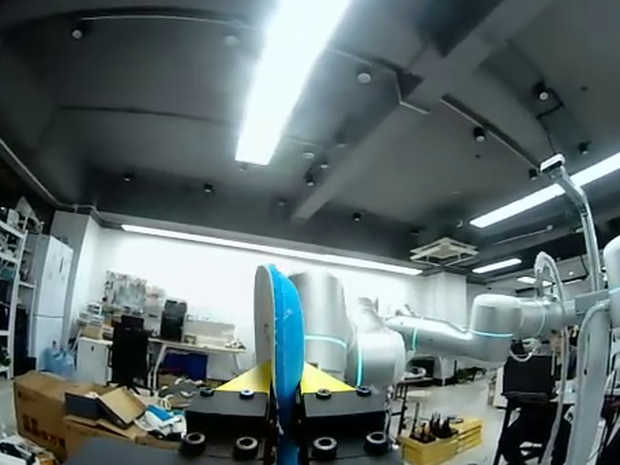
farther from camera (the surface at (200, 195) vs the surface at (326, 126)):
The surface at (200, 195).
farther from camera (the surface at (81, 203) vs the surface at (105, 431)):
The surface at (81, 203).
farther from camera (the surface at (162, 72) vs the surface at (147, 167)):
The surface at (147, 167).
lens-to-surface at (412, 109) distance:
2.3 m.
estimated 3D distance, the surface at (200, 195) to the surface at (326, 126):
2.5 m.
